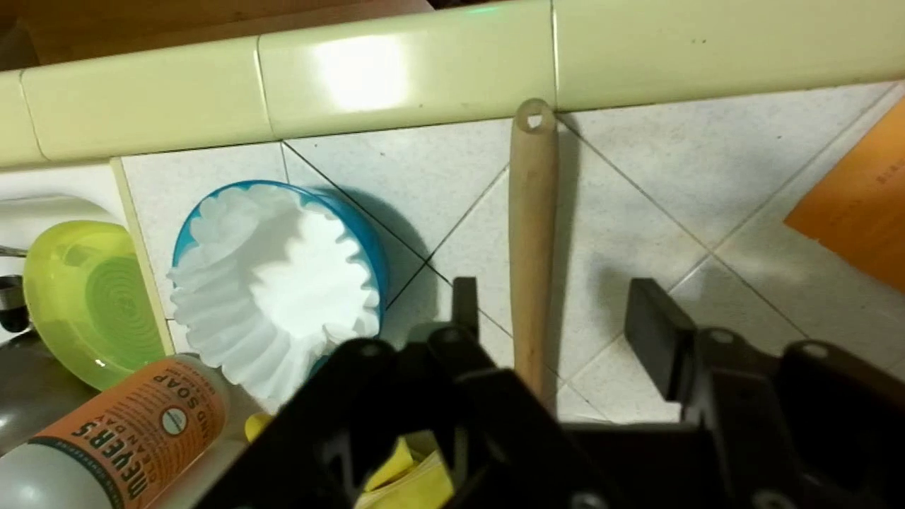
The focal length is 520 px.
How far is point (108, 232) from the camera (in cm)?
48.9
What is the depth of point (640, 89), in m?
0.248
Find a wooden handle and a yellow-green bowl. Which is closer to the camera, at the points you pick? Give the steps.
Wooden handle: at (532, 158), depth ≈ 25.4 cm
Yellow-green bowl: at (86, 295), depth ≈ 51.1 cm
Compare the depths: 25.4 < 51.1
Closer to the camera: wooden handle
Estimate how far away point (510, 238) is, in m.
0.279
